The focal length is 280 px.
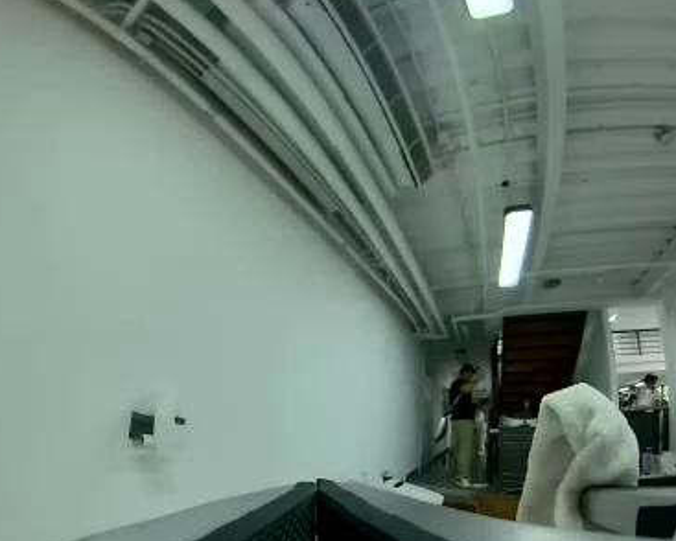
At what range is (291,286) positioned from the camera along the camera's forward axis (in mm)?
1695

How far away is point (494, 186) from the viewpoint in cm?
210.0

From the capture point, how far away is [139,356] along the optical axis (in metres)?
0.790

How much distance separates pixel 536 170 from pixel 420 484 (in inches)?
150.50

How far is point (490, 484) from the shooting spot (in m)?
2.820

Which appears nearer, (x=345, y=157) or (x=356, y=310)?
(x=345, y=157)

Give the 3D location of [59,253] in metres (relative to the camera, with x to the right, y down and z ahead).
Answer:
(-0.843, -0.111, 0.637)

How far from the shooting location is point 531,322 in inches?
149.04

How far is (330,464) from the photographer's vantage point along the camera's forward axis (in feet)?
5.460

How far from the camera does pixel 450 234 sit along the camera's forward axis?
265.8 centimetres

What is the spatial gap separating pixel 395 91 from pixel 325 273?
4.068 feet

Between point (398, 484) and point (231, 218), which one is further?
point (398, 484)

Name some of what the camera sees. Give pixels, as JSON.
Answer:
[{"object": "cloth", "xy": [581, 453]}]

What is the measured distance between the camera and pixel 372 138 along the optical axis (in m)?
1.637

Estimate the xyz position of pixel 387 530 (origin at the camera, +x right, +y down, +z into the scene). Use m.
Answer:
(0.016, 0.069, 0.054)

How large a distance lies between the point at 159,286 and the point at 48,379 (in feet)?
1.673

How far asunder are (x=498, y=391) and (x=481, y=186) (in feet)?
12.057

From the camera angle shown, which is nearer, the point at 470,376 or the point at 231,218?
the point at 231,218
